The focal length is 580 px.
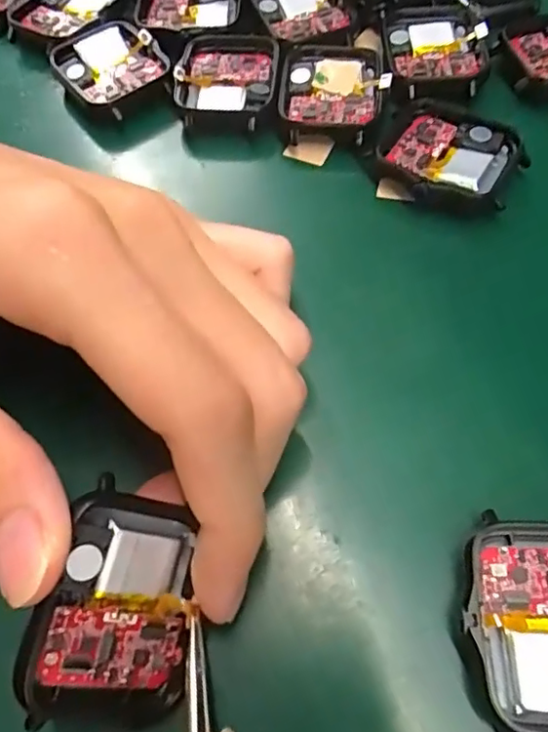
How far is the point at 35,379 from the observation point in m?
0.154

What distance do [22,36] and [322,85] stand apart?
12.5 centimetres

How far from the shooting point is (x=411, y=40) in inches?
8.81

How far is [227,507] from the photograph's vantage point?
0.116 metres

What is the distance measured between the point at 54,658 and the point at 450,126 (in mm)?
195

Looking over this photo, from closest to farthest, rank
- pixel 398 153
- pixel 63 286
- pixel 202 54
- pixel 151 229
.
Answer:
pixel 63 286 → pixel 151 229 → pixel 398 153 → pixel 202 54

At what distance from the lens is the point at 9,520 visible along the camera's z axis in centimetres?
11.1

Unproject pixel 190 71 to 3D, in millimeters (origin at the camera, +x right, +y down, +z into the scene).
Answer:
(-31, -110, 217)

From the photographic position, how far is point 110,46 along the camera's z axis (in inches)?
8.94

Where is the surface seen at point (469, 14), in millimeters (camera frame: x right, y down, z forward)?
(78, -139, 230)

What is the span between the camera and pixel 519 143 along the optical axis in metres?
0.191

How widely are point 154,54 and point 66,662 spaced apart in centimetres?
20.9

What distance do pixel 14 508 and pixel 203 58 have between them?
0.605 feet

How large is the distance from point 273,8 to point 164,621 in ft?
0.750

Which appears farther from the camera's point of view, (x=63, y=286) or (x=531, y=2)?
(x=531, y=2)

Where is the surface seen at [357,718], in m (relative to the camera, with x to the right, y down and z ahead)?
(0.019, 0.080, 0.131)

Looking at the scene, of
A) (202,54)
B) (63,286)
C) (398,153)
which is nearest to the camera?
(63,286)

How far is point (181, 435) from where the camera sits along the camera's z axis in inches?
4.31

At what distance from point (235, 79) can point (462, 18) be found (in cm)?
9.4

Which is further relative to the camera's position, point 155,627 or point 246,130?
point 246,130

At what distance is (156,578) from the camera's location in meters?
0.129

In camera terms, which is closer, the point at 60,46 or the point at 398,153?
the point at 398,153

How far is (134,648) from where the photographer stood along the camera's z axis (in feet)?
0.408
